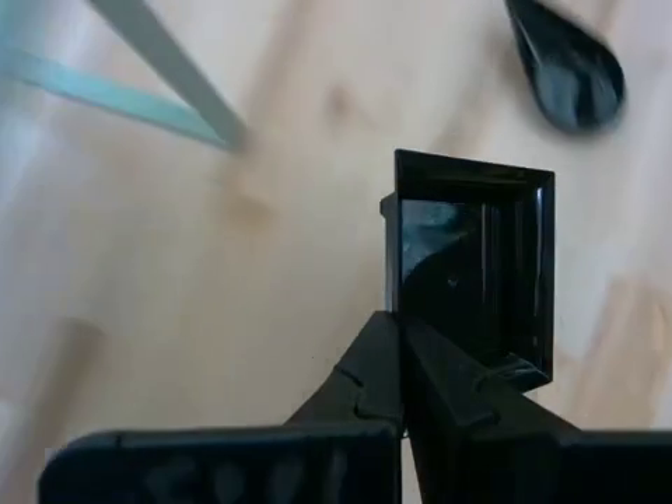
1. Estimate the distance from the camera to the small black square plate at column 479, row 266. Give it in centimeters.
13.1 cm
2. How far back from the lens is the surface at column 494, row 356, in centimeters?
13.0 cm
3. Is the surface at column 374, row 184 more in the foreground than the surface at column 507, row 298? Reply YES or NO.
NO
4. Find the distance between the surface at column 126, row 135 and the camera. Give it in centimeters.
25.9 cm
